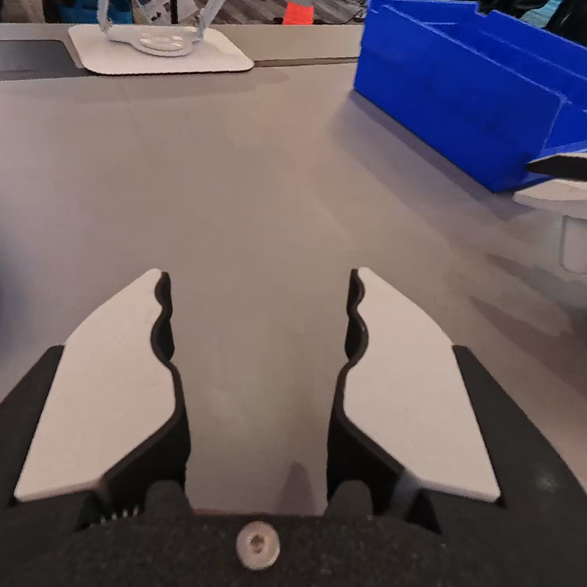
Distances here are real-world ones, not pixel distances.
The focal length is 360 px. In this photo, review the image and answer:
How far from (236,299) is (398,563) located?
0.21 m

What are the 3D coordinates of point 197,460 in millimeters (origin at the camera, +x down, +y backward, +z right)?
(85, -176, -50)

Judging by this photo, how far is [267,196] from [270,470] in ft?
0.76

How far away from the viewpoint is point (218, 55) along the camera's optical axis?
0.51 m

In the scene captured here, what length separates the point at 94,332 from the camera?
8.8cm

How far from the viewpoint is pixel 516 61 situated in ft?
1.75

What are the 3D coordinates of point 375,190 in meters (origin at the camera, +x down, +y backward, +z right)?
(-0.103, -0.371, 0.079)

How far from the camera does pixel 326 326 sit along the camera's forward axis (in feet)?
0.81

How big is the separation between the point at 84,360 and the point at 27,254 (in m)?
0.21

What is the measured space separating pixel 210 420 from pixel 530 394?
0.21 meters

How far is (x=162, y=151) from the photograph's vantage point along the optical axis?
1.120 feet

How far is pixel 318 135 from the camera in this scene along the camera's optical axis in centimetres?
42.3

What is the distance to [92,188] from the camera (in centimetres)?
28.7

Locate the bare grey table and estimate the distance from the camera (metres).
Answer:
(206,171), 0.334 metres

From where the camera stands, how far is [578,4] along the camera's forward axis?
5.415 ft
